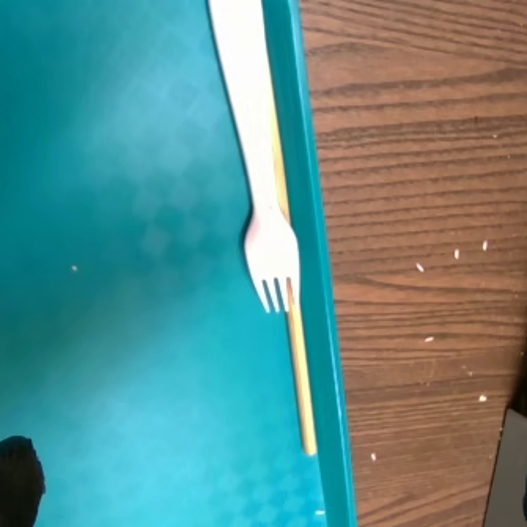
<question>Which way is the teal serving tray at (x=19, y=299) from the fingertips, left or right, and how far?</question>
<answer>Best guess: 119 mm to the left.</answer>
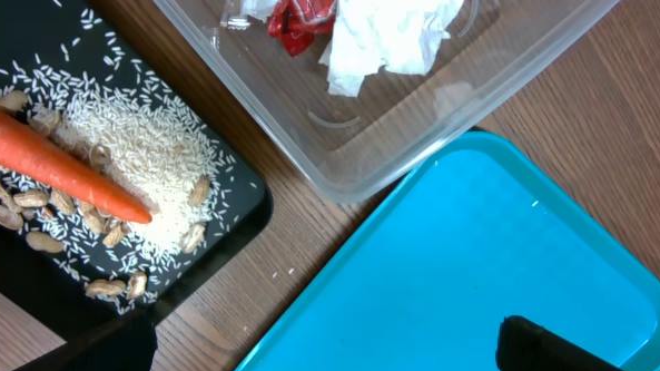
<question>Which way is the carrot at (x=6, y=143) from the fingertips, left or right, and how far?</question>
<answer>Best guess: 202 mm to the left.</answer>
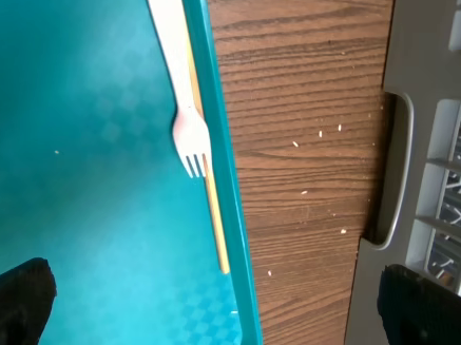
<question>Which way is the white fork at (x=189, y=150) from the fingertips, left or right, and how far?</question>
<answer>Best guess: 20 mm to the left.</answer>
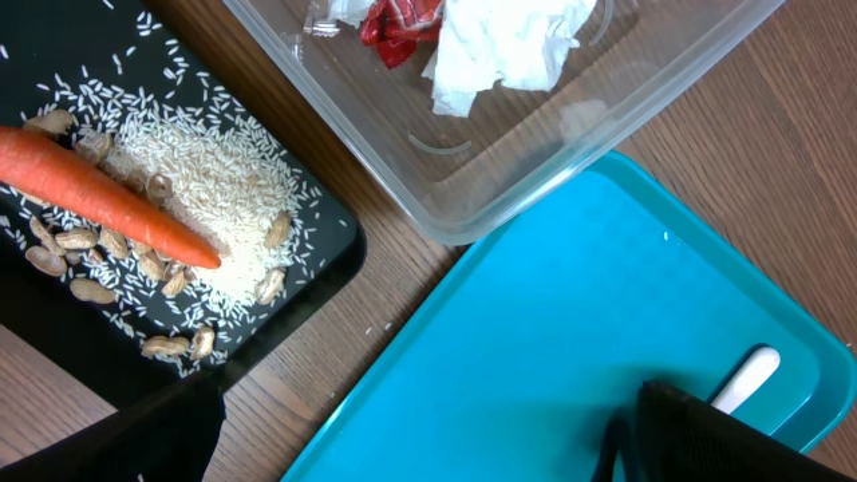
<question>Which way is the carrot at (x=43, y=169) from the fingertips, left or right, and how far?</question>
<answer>Best guess: 203 mm to the left.</answer>
